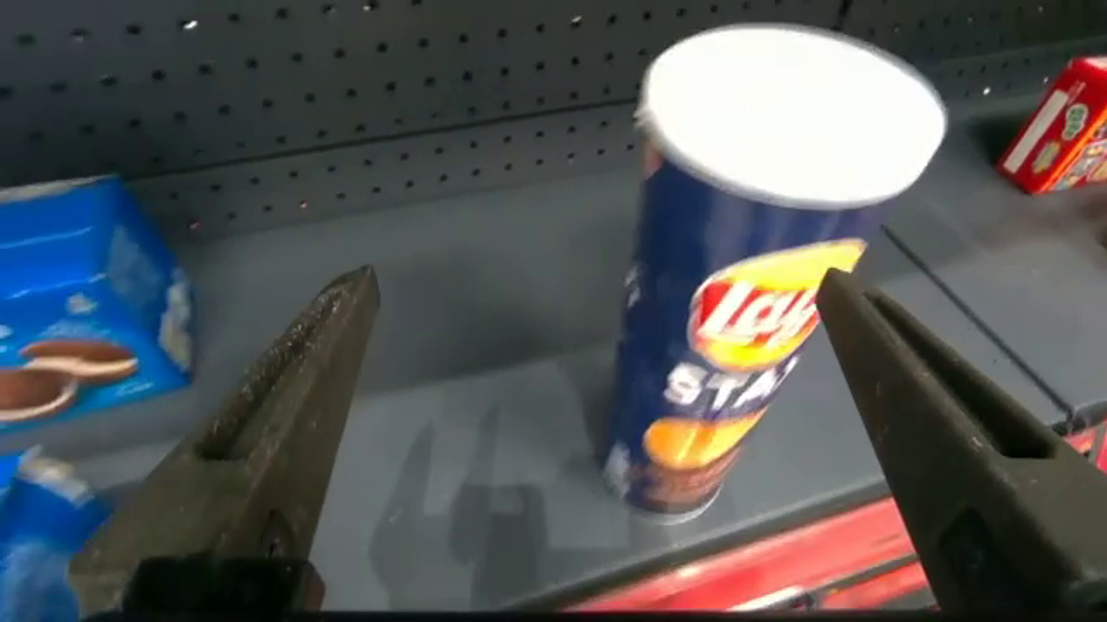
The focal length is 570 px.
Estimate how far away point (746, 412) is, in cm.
20.9
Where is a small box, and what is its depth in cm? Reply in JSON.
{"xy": [94, 282], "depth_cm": 24.9}
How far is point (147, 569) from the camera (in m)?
0.064
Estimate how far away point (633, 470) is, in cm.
25.9
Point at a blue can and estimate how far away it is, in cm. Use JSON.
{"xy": [786, 152], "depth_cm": 13.3}
